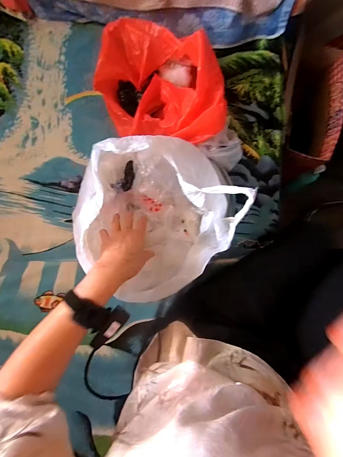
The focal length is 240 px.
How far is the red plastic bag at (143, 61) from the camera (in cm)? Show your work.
Opposite edges: (93, 82), (224, 82)
Actual size ≈ 30.9 cm
Apparent size = 224 − 93 = 131 px
Depth = focal length × actual size / apparent size = 240 × 30.9 / 131 = 56.6 cm
